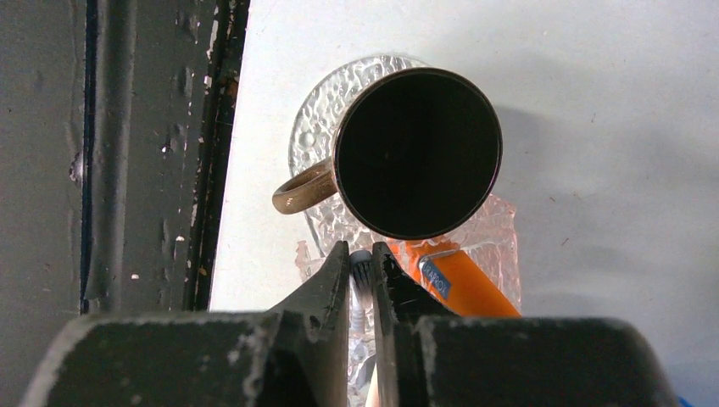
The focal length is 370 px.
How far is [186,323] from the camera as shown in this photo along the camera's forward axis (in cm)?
3.4

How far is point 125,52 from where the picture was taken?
0.189 metres

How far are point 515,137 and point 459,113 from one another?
4.14 inches

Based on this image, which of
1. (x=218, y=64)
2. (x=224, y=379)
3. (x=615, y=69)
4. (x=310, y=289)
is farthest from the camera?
(x=615, y=69)

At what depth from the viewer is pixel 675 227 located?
0.282 meters

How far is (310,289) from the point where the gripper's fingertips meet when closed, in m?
0.058

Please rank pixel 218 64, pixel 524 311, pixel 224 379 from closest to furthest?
pixel 224 379 → pixel 218 64 → pixel 524 311

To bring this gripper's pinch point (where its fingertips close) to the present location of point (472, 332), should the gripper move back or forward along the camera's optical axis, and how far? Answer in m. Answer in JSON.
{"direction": "back", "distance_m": 0.116}

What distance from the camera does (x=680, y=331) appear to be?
318 mm

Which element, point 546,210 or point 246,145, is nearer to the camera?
point 246,145

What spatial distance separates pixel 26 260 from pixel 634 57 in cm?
39.6

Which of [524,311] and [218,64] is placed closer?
[218,64]

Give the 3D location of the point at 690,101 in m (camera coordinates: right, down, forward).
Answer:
(0.227, -0.072, 0.250)

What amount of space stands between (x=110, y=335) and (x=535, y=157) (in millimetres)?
259

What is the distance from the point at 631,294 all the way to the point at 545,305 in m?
0.077

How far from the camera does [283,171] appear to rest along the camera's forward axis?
0.225 m

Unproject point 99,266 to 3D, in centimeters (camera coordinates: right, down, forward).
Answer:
(-16.1, 3.8, 22.1)

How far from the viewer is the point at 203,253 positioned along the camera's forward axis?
0.233m

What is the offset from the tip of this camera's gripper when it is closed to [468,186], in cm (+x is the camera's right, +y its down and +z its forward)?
(4.6, -2.5, 0.8)

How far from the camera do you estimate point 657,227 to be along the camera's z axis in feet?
0.917

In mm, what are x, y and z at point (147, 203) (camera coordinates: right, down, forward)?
(-127, -1, 215)

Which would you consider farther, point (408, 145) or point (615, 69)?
point (615, 69)

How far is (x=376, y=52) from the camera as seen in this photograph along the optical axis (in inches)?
8.32

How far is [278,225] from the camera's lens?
23.5 cm

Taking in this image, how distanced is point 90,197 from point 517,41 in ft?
0.883

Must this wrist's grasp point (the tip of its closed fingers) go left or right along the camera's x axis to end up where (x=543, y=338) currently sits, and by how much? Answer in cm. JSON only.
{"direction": "right", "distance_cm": 1.7}
